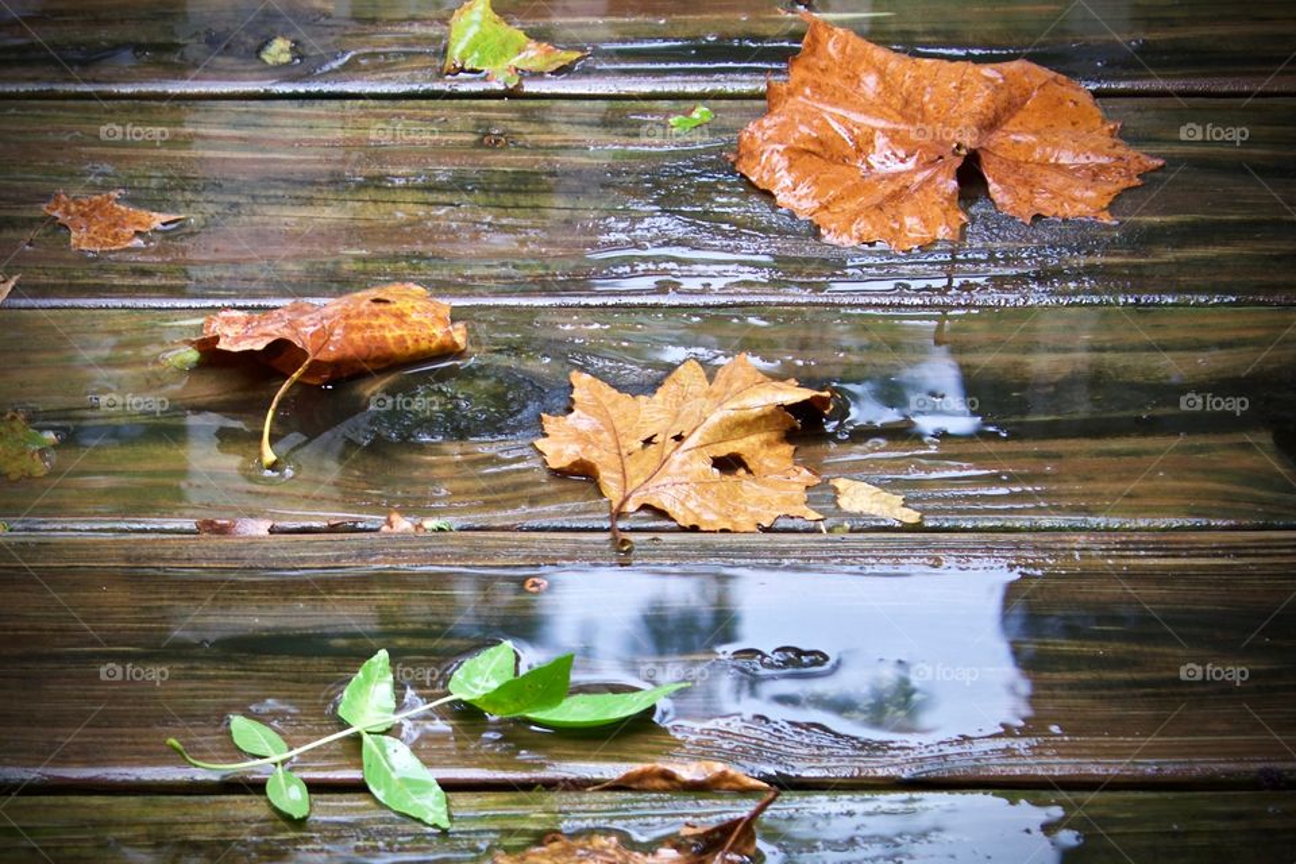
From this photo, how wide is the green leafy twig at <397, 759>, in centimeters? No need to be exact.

Approximately 7 cm.

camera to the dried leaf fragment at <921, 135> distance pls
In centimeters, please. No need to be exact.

Approximately 88 cm.

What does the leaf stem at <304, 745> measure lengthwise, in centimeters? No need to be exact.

Maybe 11 cm.

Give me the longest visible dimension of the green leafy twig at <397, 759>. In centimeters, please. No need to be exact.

Roughly 19 cm at its longest.

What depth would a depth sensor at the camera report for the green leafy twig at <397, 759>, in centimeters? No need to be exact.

Looks like 68 cm.

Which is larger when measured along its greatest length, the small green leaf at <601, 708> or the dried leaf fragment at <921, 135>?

The dried leaf fragment is bigger in reality.

